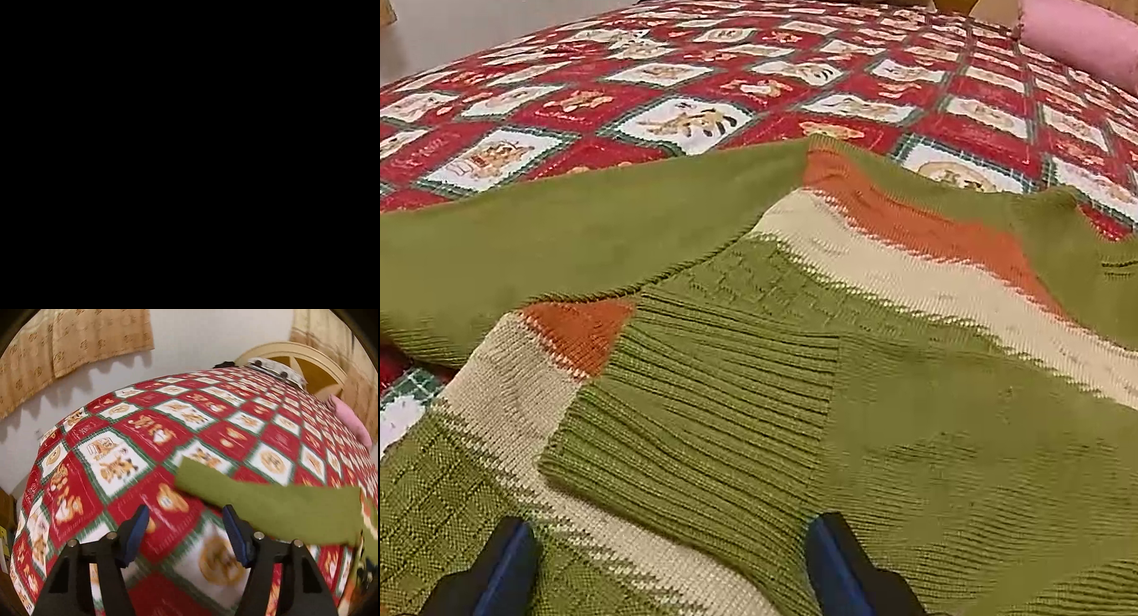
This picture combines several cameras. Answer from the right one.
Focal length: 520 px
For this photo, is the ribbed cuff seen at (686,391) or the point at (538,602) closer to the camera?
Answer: The point at (538,602).
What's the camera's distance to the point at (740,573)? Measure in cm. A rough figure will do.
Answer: 10 cm.
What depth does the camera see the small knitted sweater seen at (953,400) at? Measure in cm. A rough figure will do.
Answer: 14 cm.
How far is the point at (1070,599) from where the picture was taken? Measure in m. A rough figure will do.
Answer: 0.10 m.
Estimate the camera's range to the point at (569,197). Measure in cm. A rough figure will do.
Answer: 24 cm.
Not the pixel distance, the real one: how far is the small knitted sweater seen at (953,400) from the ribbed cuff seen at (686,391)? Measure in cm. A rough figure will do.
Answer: 8 cm.
